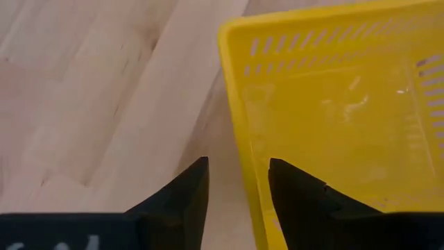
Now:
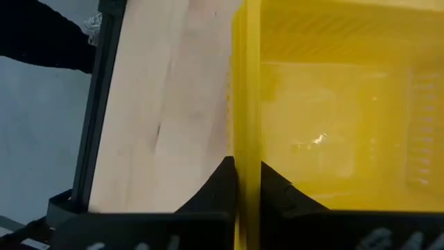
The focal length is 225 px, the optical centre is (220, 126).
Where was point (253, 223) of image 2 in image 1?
on the gripper
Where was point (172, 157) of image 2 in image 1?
out of view
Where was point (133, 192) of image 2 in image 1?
out of view
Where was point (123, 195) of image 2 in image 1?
out of view
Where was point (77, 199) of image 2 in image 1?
out of view
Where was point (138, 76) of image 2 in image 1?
out of view
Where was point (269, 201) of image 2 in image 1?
on the gripper
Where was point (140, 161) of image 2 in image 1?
out of view
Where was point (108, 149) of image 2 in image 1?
out of view
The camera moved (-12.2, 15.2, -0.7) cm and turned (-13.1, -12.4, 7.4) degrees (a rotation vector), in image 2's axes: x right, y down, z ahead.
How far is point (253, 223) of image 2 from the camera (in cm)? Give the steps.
Match in image 1: it moves with the camera, so can't triangulate
Depth by eye ~ 7.8 cm
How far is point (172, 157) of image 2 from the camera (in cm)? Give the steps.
Match in image 1: out of view, so can't triangulate
Depth by eye ~ 20.8 cm
